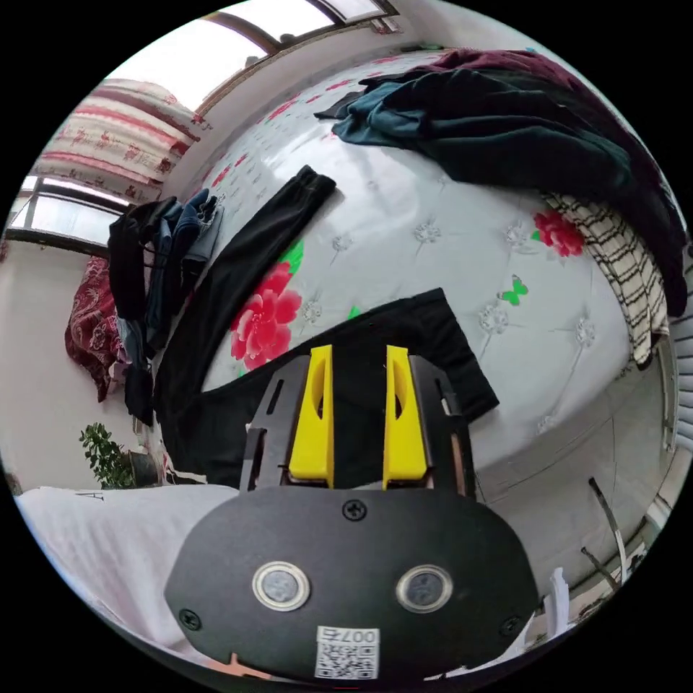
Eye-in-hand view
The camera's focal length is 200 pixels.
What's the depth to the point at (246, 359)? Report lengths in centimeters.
32.4 cm
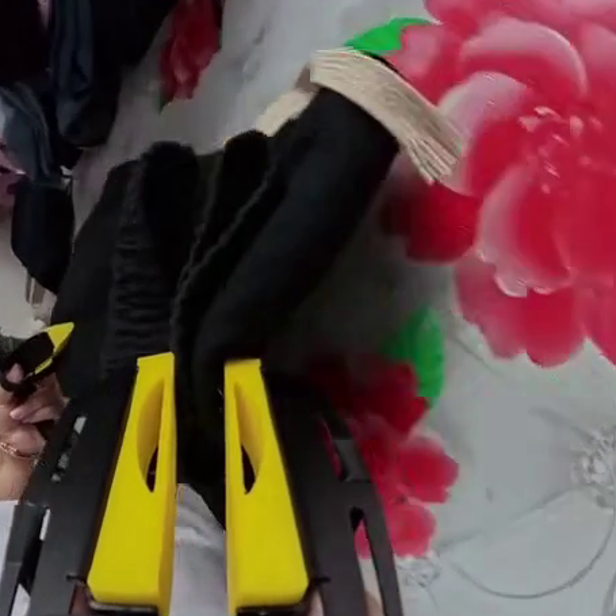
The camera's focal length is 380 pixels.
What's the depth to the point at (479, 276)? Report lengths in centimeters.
16.0 cm
